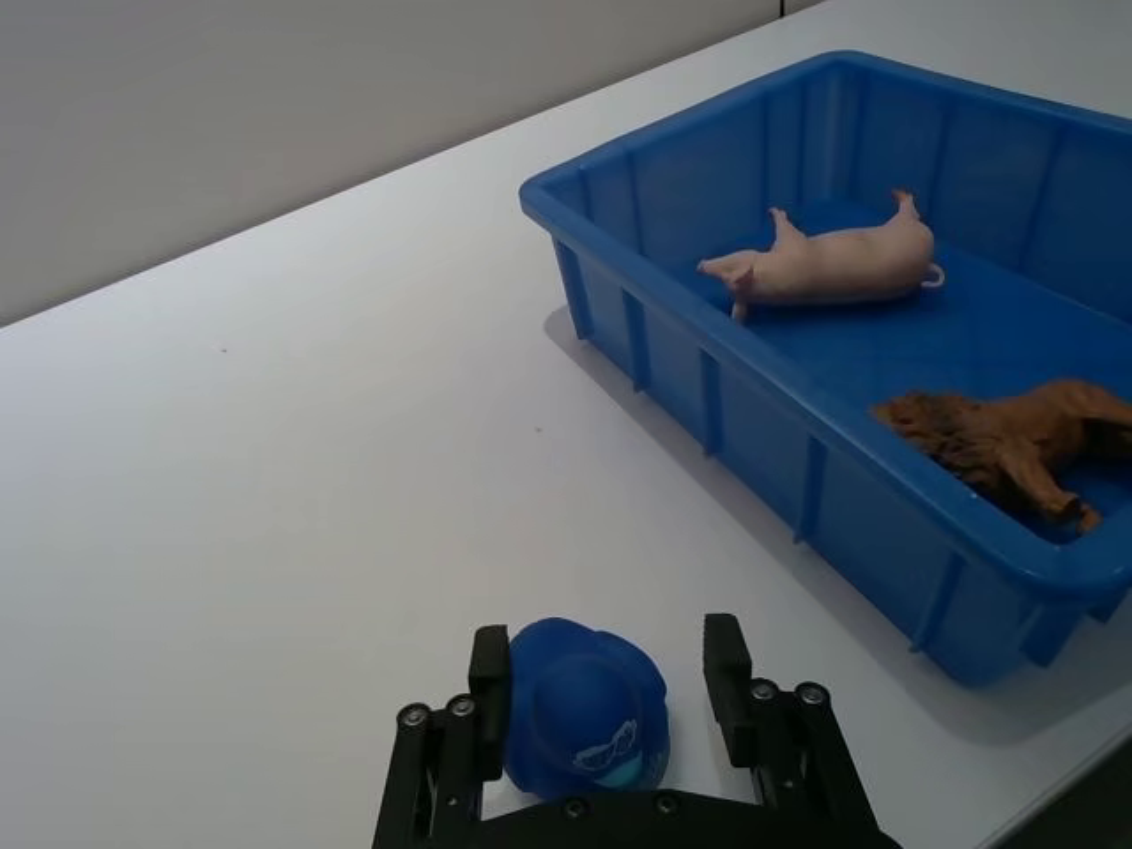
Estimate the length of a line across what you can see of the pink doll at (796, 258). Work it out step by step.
True size: about 9.1 cm
Edge pixels: (703, 272), (932, 240)
Apparent size = sqrt((932 - 703)^2 + (272 - 240)^2) = 231 px
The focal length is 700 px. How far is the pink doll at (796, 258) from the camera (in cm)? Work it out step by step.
Distance = focal length * true size / apparent size = 700 * 9.1 / 231 = 27.6 cm
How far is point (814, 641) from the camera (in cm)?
20.2
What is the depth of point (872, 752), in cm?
17.9
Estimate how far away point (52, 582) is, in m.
0.27
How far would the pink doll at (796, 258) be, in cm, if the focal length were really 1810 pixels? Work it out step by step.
Distance = focal length * true size / apparent size = 1810 * 9.1 / 231 = 71.3 cm
